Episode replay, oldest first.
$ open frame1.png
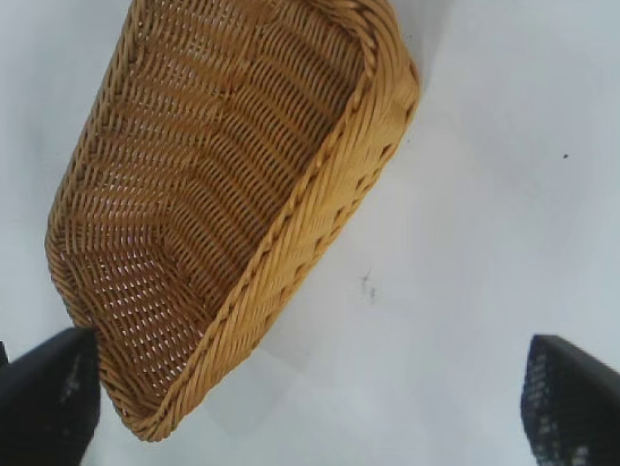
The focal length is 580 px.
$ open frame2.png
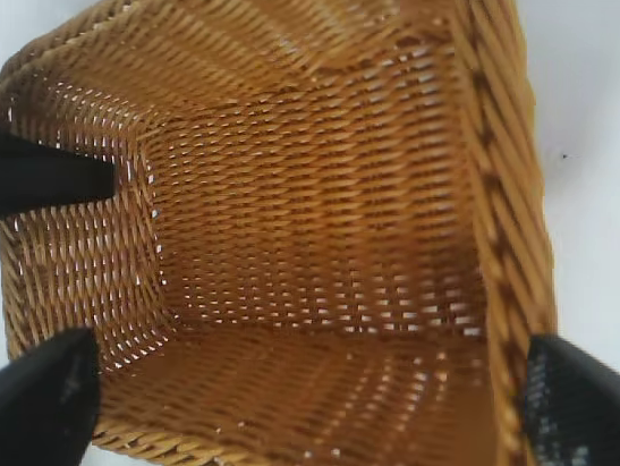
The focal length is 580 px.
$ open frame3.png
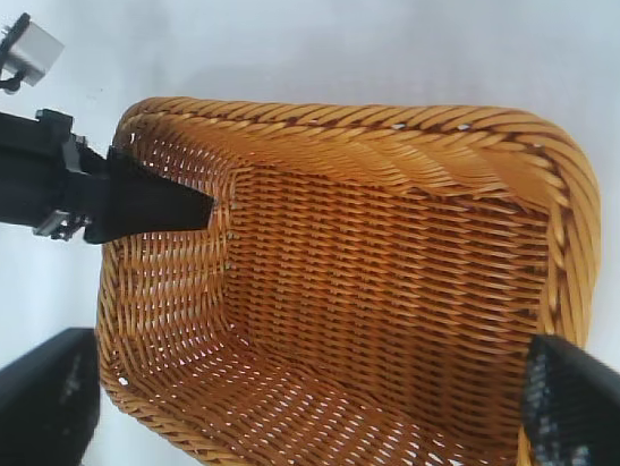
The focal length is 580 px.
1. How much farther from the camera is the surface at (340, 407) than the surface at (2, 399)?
248 millimeters
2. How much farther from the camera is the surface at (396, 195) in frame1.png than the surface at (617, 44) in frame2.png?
65 millimeters
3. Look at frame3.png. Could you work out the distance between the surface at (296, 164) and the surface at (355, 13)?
101 millimeters
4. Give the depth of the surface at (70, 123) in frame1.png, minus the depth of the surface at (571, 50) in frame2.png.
250 millimeters
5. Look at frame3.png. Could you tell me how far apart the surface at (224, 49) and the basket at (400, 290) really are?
220 millimeters
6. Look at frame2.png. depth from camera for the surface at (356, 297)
317 millimeters
